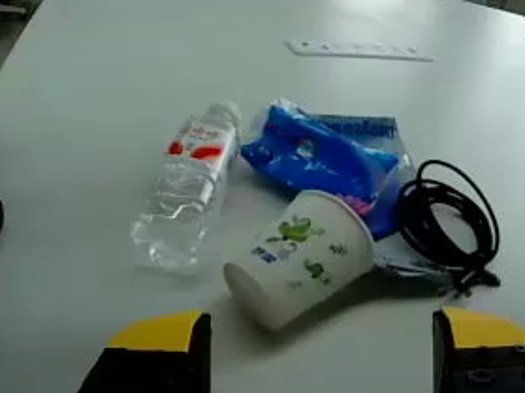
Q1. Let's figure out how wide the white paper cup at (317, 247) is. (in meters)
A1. 0.057 m

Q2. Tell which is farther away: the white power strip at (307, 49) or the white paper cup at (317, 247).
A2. The white power strip

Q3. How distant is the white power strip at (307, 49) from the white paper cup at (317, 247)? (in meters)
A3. 0.442 m

